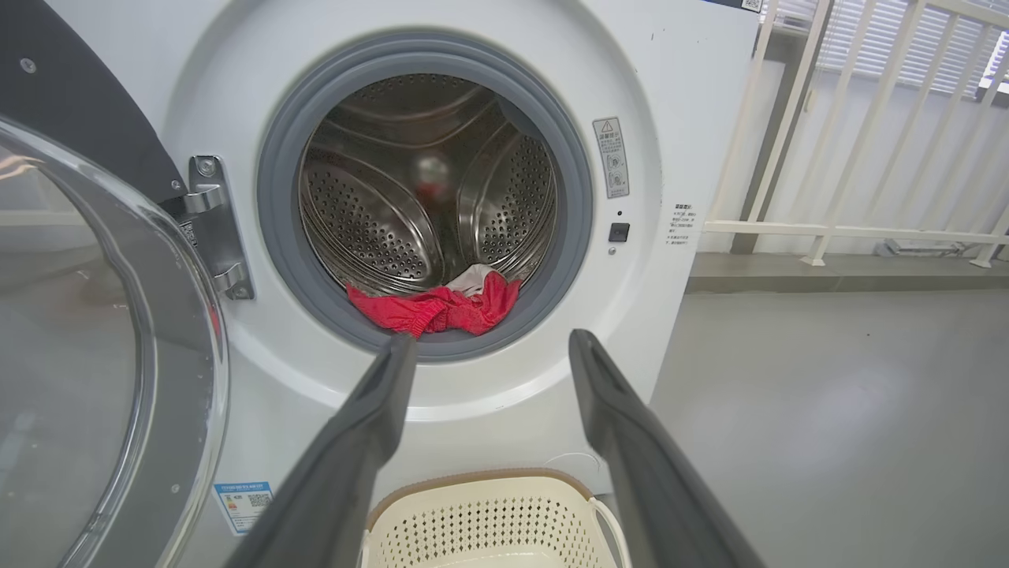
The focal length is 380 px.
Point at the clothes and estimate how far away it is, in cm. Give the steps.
Position in the image: (433, 308)
Edges: (363, 314), (517, 299)
Size in pixels = √((517 - 363)² + (314 - 299)²) = 155 px
Physical size ≈ 19.5 cm
Distance from the camera = focal length · physical size / size in pixels = 380 · 19.5 / 155 = 47.8 cm
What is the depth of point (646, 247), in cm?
44.5
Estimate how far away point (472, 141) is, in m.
0.70
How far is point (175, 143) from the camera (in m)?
0.32
